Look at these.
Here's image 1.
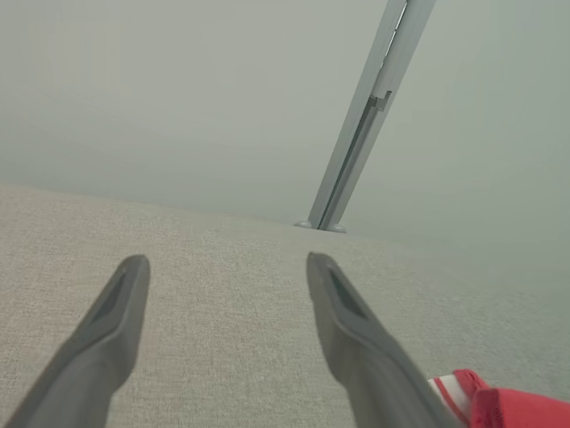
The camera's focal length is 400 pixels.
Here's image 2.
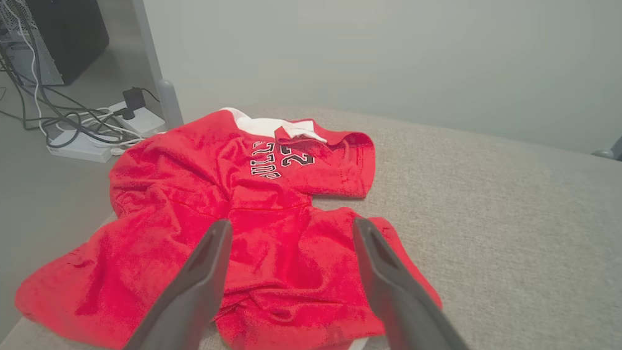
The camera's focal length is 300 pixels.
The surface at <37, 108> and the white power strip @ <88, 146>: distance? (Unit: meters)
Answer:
About 0.436 meters
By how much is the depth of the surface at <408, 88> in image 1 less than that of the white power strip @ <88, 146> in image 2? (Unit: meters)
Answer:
0.308 meters
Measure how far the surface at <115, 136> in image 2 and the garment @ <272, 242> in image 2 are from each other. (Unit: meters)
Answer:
About 1.102 meters
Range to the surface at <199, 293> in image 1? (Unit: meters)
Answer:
About 0.283 meters
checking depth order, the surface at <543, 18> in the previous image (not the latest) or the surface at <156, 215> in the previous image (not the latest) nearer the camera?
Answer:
The surface at <156, 215> in the previous image (not the latest)
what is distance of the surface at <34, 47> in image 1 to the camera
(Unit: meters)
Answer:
About 0.531 meters
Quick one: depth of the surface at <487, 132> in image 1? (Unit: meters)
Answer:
About 0.783 meters
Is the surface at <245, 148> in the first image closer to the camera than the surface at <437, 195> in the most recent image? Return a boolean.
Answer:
False
